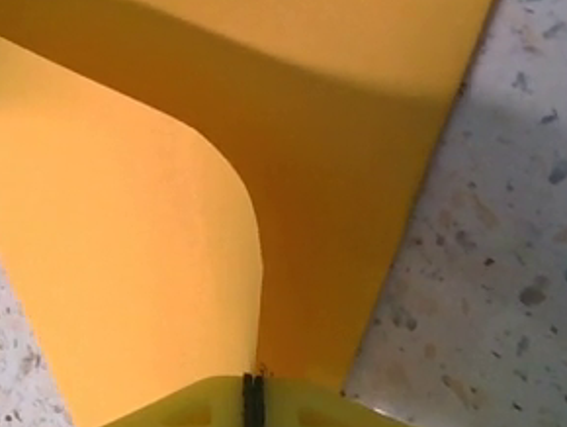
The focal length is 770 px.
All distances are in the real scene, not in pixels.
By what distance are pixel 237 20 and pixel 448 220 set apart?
44 millimetres

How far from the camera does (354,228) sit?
0.374ft

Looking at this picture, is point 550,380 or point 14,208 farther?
point 14,208

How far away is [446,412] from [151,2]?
0.08 meters

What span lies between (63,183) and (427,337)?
69mm

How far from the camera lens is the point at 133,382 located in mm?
135

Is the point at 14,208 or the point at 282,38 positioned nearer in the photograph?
the point at 282,38

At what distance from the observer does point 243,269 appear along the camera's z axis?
0.12 m

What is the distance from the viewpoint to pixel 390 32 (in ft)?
0.35

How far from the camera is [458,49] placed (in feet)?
0.34

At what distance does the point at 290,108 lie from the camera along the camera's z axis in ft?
0.38

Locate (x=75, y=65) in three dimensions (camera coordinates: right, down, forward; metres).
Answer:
(-0.037, -0.026, 0.132)

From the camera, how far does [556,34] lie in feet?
0.33

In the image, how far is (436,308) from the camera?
11.2 centimetres

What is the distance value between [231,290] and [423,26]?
0.05 meters

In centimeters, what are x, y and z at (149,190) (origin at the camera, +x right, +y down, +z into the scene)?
(-2.3, -0.4, 12.8)

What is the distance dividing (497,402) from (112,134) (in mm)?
74

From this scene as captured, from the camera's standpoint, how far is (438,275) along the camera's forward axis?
0.364ft

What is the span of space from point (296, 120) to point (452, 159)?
0.078 feet

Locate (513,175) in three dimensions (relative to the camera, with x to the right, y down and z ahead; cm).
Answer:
(3.1, -0.5, 10.5)
